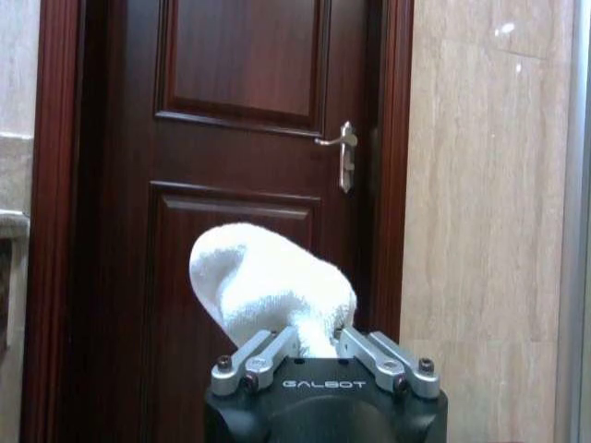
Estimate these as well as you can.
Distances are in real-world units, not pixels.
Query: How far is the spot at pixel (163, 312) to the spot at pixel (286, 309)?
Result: ~26.8 in
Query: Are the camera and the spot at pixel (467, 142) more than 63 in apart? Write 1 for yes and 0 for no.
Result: 0
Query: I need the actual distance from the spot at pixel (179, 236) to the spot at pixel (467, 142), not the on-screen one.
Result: ~30.3 in
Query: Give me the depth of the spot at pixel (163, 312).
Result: ~29.7 in
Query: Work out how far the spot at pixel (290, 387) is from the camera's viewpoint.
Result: ~4.8 in
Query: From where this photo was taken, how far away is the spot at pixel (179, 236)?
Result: ~29.9 in
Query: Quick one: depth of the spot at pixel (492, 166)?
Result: ~31.5 in
